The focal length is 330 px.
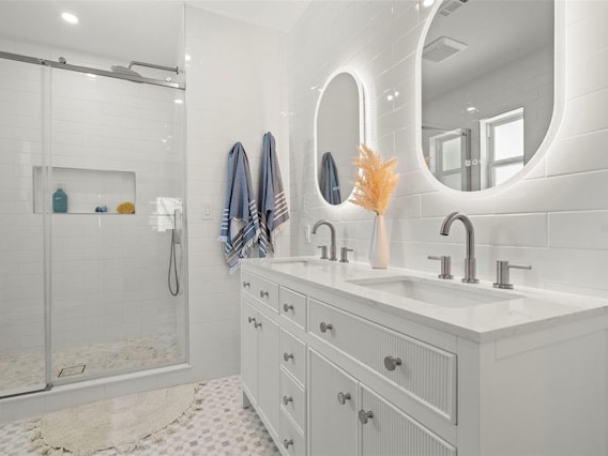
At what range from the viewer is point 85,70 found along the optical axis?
2.29m

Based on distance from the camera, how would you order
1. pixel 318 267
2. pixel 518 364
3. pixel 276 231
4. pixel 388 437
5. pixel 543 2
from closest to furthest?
pixel 518 364, pixel 388 437, pixel 543 2, pixel 318 267, pixel 276 231

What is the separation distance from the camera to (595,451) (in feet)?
2.61

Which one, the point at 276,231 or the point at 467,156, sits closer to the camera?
the point at 467,156

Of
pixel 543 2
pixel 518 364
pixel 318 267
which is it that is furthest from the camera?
pixel 318 267

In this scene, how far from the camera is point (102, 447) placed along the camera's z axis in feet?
5.38

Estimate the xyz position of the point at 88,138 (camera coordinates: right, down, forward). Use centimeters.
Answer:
(-164, -68, 246)

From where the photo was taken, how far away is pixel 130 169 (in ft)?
8.41

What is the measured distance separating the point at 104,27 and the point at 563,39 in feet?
9.87

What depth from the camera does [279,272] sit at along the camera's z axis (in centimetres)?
144

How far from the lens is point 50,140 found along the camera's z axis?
2256mm

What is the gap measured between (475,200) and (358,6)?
134cm

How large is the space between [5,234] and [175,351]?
1.37 m

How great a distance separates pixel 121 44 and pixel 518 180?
3199 millimetres

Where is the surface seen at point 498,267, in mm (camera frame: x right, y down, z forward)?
(602, 121, 1037)

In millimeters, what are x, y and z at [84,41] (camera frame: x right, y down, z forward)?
(-1859, -1577, 2743)

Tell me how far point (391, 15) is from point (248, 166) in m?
1.35

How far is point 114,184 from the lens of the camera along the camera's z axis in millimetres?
2540

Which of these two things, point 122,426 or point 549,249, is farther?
point 122,426

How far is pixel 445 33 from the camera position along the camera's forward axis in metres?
1.33

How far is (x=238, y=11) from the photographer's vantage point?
8.06ft

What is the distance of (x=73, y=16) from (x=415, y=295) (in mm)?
3070

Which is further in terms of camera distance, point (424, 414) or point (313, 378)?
point (313, 378)
